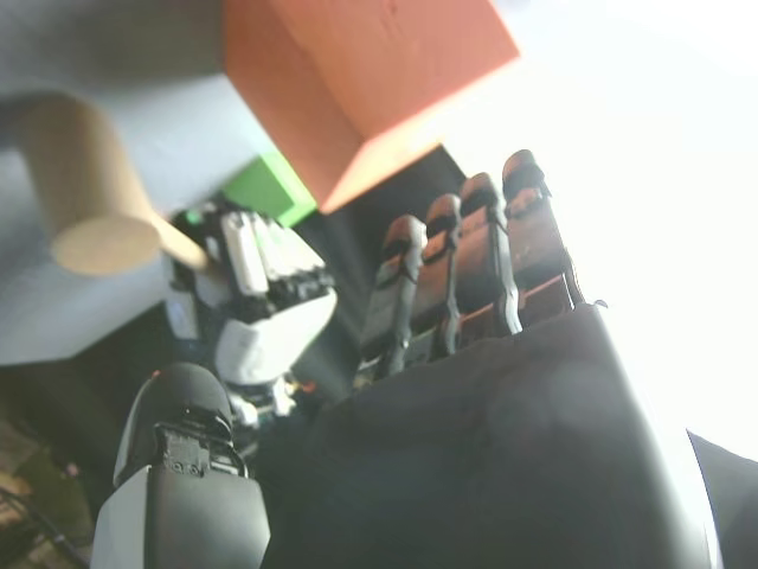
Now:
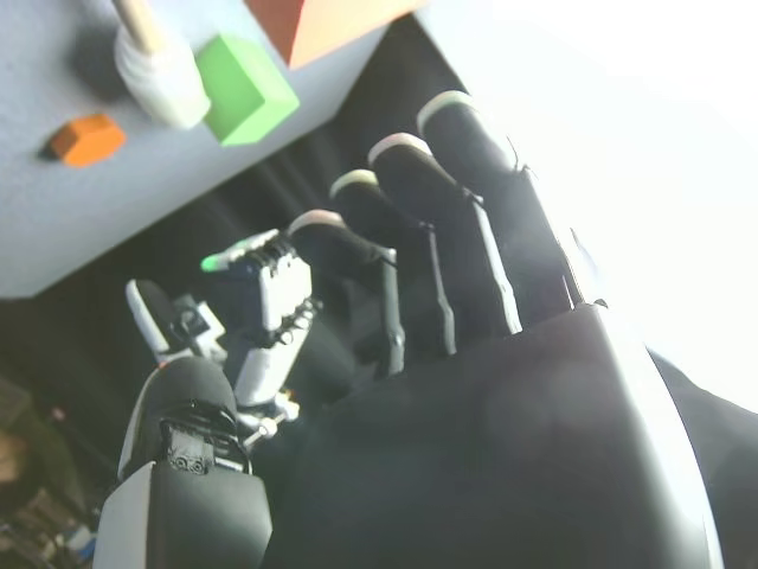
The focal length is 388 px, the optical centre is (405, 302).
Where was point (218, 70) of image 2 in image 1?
[257, 181]
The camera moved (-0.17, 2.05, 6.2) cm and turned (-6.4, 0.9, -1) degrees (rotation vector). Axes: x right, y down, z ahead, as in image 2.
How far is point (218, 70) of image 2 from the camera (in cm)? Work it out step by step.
Match in image 1: (257, 181)
Lens distortion: small
With the camera's turn undone = (257, 181) rotated by (6.4, -0.9, 1) degrees = (246, 128)
Disparity in y = 128 - 70 = 58 px
Pixels from centre = 128 - 302 = -174 px
Depth = (focal length × move down - pixels from centre × move ahead) / disparity = (388 × 2.05 - (-174) × 6.2) / 58 = (795.4 - (-1078.8)) / 58 = 1874.2 / 58 = 32.3 cm
